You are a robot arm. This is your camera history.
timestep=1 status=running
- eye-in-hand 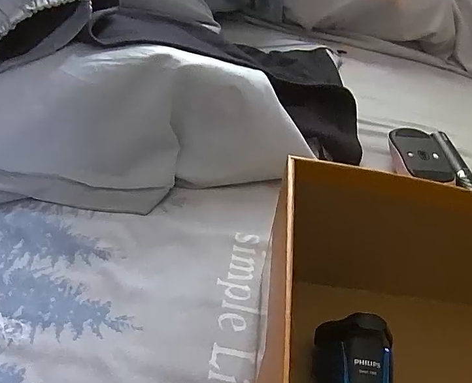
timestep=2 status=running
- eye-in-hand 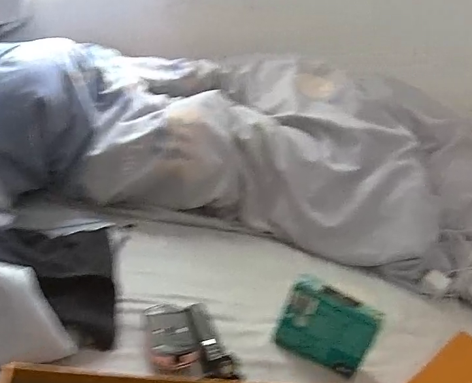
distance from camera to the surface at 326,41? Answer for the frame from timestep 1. 84.8 centimetres.
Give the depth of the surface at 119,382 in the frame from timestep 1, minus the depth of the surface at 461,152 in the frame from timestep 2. -98.1 centimetres.
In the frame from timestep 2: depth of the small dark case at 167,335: 58.2 centimetres.
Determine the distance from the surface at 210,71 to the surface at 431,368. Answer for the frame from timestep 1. 32.4 centimetres.
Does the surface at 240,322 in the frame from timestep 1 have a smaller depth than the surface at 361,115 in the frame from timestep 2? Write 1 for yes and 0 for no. 1
